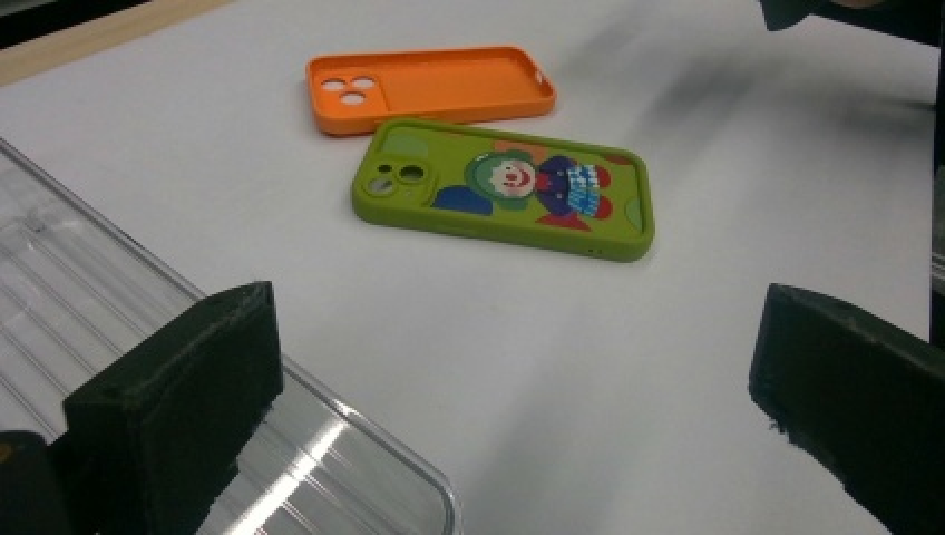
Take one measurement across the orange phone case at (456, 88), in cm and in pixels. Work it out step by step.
Real size ~ 15.6 cm
Endpoints: (311, 96), (552, 83)
Size in the image = sqrt((552 - 311)**2 + (96 - 83)**2) = 241 px
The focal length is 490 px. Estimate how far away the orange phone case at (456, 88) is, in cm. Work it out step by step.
Depth = focal length * real size / size in the image = 490 * 15.6 / 241 = 31.7 cm
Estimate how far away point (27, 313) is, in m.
0.20
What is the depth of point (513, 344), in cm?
20.2
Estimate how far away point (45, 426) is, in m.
0.17
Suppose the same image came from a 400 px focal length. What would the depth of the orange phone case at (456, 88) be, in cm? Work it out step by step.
Depth = focal length * real size / size in the image = 400 * 15.6 / 241 = 25.9 cm
